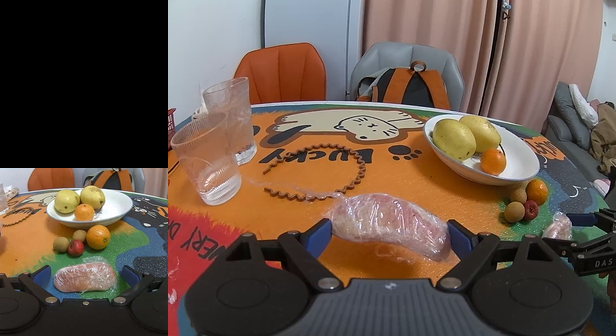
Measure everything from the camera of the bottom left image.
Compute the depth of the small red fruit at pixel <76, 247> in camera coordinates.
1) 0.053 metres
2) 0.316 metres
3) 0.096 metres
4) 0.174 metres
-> 4) 0.174 metres
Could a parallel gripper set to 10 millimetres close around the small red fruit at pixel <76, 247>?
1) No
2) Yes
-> 1) No
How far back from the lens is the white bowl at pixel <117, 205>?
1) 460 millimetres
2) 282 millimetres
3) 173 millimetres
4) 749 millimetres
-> 2) 282 millimetres
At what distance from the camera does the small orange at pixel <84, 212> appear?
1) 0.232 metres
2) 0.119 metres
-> 1) 0.232 metres
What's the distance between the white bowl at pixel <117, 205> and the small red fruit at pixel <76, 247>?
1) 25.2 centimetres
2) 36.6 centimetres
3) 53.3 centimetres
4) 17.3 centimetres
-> 4) 17.3 centimetres
